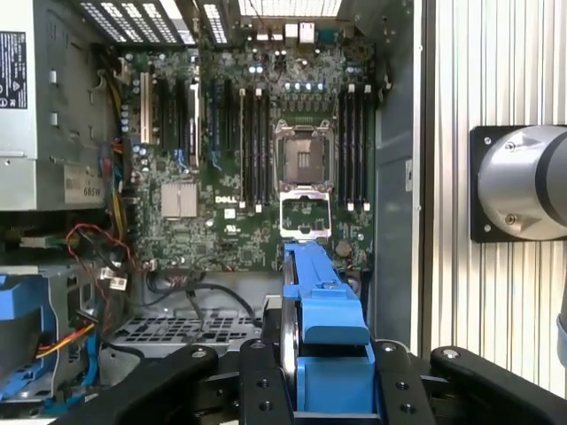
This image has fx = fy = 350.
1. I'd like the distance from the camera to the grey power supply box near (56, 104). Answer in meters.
0.319 m
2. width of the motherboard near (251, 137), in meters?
0.306 m
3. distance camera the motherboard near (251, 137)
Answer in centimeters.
44.0 cm
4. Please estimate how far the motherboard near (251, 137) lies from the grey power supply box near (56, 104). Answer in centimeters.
20.8 cm
